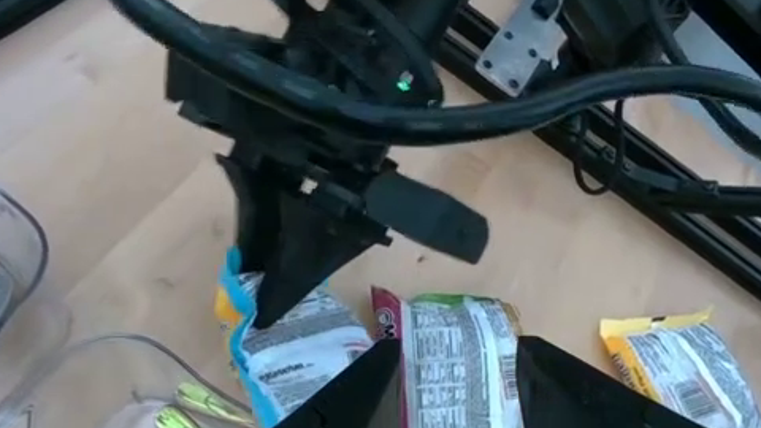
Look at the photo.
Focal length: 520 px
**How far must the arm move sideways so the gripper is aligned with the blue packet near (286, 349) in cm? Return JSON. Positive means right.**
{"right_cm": -7.0}

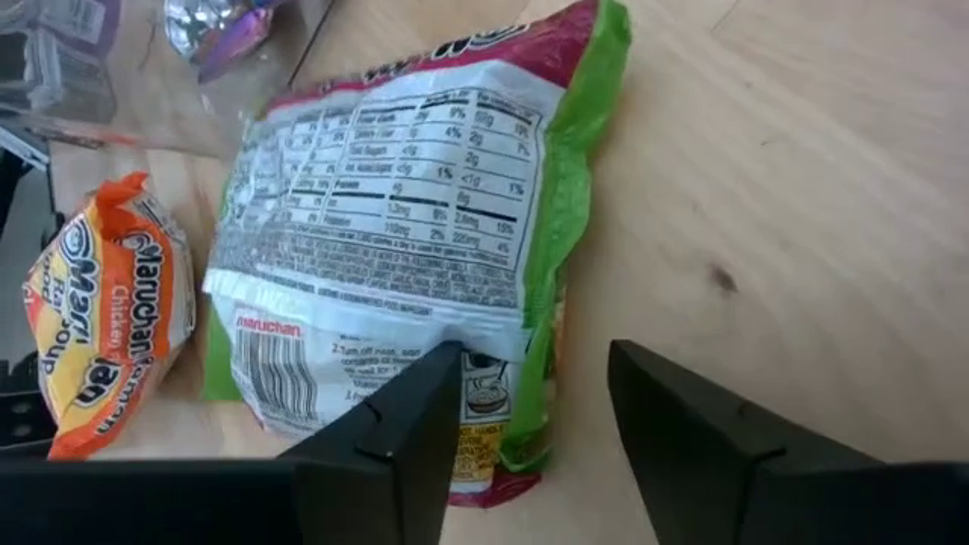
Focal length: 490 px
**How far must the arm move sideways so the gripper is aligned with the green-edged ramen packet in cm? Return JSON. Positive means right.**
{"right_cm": -3.1}

